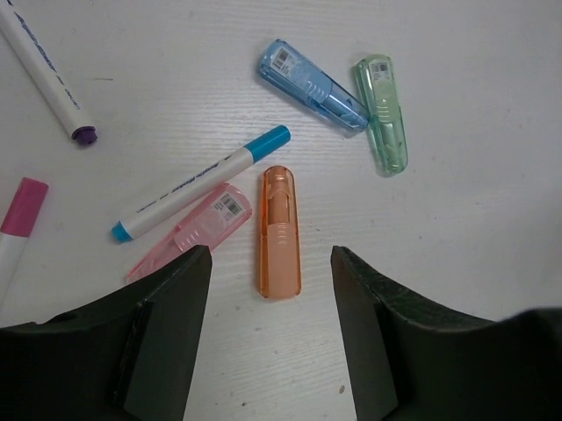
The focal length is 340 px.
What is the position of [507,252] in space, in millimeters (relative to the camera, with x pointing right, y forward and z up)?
(194, 294, -32)

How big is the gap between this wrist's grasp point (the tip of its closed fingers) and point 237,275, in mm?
76

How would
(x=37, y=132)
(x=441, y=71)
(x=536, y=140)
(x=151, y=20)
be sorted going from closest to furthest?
(x=37, y=132)
(x=151, y=20)
(x=441, y=71)
(x=536, y=140)

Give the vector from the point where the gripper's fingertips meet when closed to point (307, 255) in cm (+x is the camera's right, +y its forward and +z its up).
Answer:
(2.2, 8.5, -1.1)

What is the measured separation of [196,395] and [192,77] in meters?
0.195

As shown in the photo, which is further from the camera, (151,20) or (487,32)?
(487,32)

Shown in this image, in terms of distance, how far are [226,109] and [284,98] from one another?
0.040m

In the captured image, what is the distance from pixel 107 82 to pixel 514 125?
1.051 ft

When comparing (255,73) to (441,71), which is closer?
(255,73)

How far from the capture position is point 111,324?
6.7 cm

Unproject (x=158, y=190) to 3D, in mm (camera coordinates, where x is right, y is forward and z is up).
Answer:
(-74, 204, 15)

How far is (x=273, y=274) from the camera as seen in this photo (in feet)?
0.701

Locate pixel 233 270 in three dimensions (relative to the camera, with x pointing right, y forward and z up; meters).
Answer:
(-0.032, 0.217, -0.035)

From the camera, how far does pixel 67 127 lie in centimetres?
18.4

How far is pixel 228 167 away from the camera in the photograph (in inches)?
8.23

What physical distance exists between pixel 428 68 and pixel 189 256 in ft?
0.802

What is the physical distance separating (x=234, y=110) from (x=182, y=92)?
0.108 ft

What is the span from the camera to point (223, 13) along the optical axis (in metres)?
0.218

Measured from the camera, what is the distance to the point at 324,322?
237 millimetres

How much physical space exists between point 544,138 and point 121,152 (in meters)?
0.353

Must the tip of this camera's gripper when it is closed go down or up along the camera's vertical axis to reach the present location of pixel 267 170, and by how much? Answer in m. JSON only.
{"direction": "up", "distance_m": 0.045}

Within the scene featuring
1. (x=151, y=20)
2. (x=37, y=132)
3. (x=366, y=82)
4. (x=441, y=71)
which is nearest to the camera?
(x=37, y=132)

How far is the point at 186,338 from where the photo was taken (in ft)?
0.369

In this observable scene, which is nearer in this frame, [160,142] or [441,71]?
[160,142]

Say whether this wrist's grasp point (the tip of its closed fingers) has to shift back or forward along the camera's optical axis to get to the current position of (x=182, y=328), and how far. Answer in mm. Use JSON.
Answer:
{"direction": "back", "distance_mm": 42}

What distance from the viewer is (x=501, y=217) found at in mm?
292

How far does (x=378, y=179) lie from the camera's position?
253 mm
